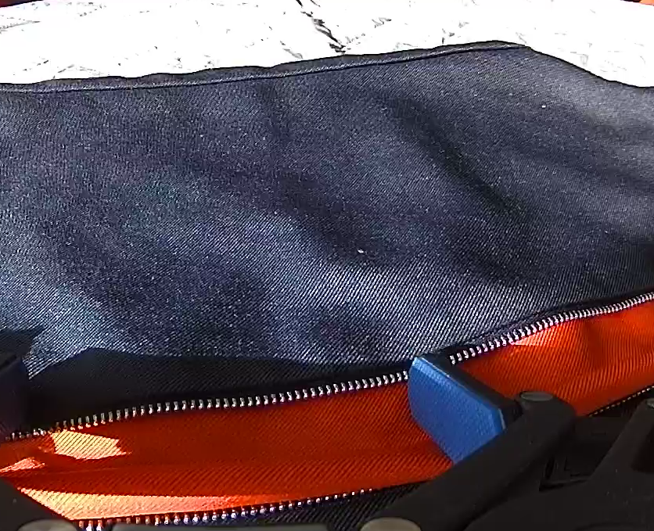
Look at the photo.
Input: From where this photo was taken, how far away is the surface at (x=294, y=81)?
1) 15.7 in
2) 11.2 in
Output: 2)
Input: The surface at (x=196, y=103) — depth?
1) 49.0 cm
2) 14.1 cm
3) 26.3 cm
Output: 3)
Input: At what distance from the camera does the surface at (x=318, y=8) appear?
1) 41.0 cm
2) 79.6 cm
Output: 1)
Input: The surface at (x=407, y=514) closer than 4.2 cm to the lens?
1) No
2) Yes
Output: 1)
